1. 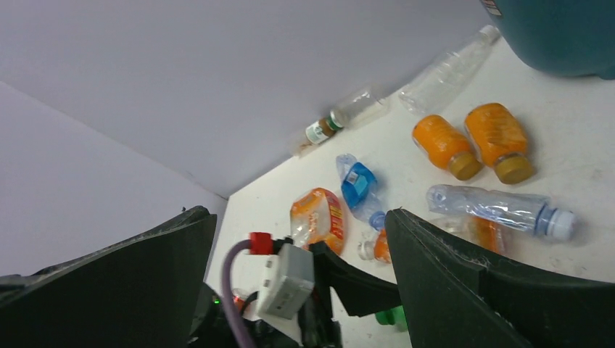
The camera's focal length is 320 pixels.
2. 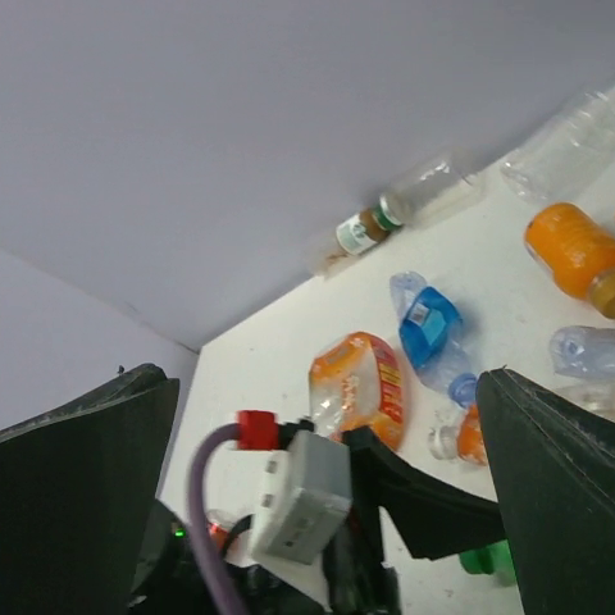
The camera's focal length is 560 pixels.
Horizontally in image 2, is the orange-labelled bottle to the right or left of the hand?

Right.

